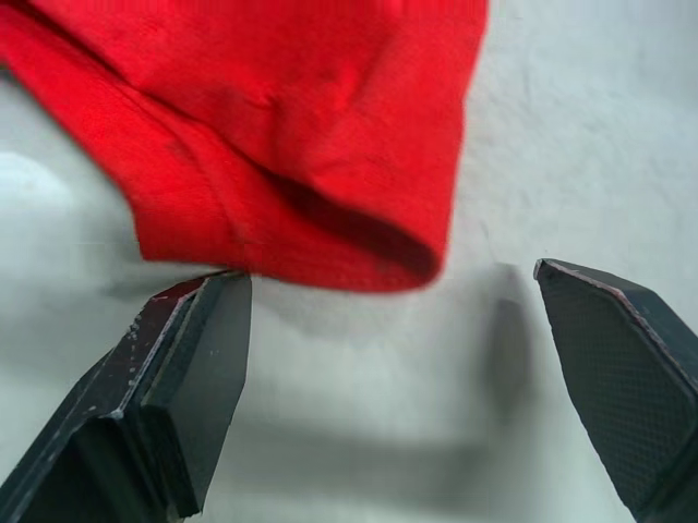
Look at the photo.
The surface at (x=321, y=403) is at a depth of 90 mm.
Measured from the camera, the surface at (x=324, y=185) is 78 mm away.
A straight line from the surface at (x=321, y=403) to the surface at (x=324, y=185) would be 45 mm long.
